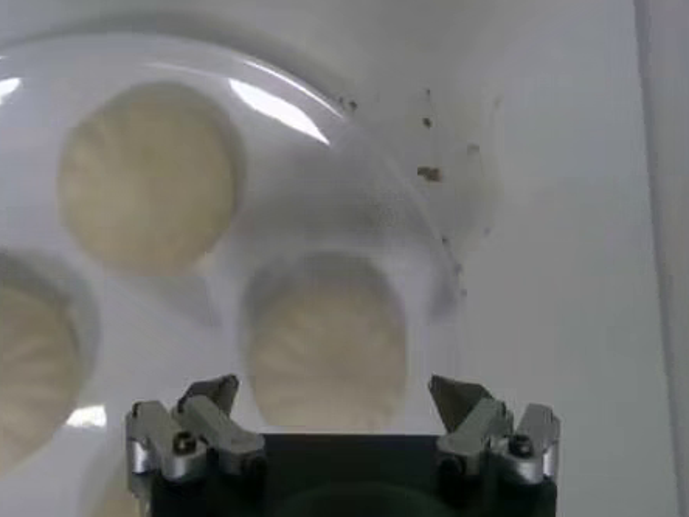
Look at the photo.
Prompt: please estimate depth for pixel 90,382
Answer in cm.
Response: About 23.2 centimetres.

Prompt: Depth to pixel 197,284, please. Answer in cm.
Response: About 24.7 centimetres.

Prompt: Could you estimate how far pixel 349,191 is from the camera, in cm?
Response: About 26.7 centimetres.

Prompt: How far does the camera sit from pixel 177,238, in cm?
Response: About 24.5 centimetres.

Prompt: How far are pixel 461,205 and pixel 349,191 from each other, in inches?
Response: About 2.7 inches.

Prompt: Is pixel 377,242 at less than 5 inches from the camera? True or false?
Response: False.

